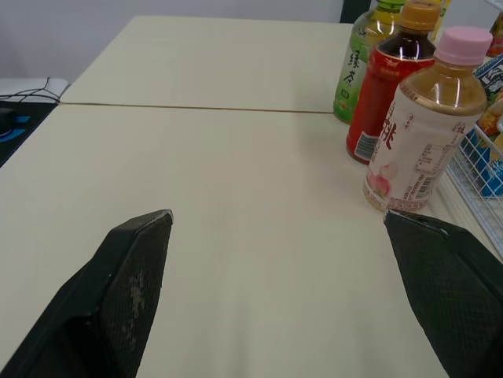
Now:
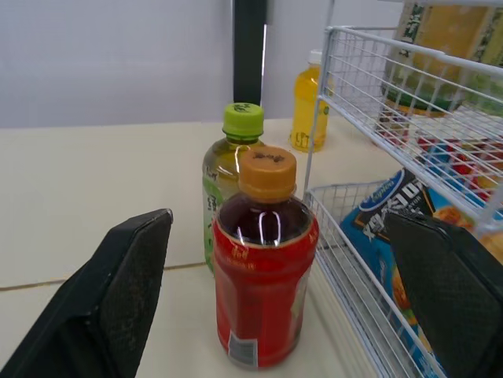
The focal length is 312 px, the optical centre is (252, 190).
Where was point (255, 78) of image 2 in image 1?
out of view
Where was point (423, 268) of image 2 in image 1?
on the gripper
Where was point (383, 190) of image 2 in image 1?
[491, 63]
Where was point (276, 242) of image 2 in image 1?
[416, 60]
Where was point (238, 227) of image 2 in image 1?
[392, 51]
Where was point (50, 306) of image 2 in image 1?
on the gripper
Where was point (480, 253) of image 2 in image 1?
on the gripper
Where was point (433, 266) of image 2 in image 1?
on the gripper
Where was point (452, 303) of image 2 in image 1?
on the gripper
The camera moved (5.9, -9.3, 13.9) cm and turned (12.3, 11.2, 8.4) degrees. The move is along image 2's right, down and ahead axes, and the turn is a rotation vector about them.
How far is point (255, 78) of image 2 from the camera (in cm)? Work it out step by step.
Match in image 1: out of view, so can't triangulate
Depth by eye ≈ 76.0 cm
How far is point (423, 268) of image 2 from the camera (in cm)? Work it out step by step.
Match in image 1: it moves with the camera, so can't triangulate
Depth by eye ≈ 8.1 cm
